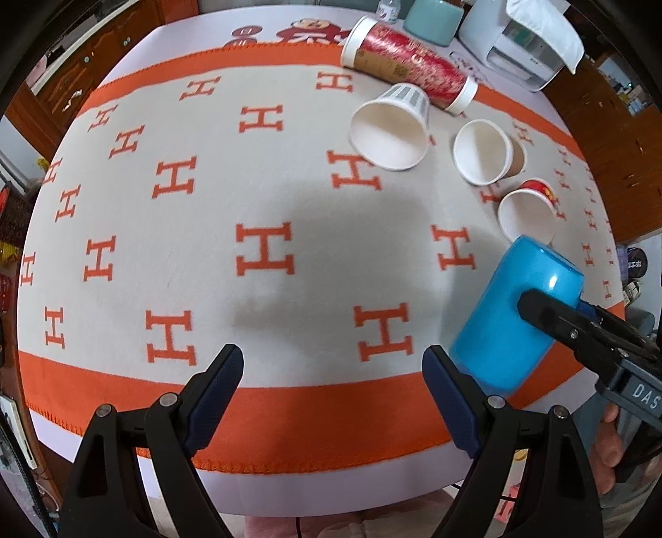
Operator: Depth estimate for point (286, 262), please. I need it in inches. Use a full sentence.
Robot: The range from the camera to point (286, 262) is 7.9in.
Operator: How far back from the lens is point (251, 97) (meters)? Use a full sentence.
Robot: The camera is separated from point (251, 97) by 0.231m.
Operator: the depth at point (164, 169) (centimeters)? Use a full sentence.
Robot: Measured from the camera, point (164, 169) is 20.0cm away.
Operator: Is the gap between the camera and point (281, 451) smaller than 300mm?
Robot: Yep
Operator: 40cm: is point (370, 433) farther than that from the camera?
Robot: Nope
